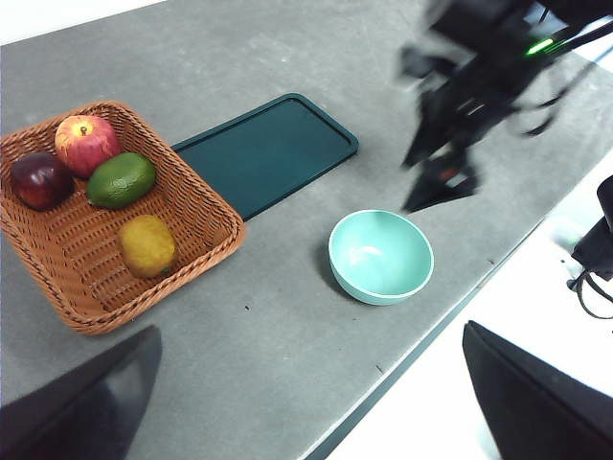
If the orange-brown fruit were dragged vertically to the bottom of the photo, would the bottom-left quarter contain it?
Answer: Yes
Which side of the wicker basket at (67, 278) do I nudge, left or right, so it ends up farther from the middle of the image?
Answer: Right
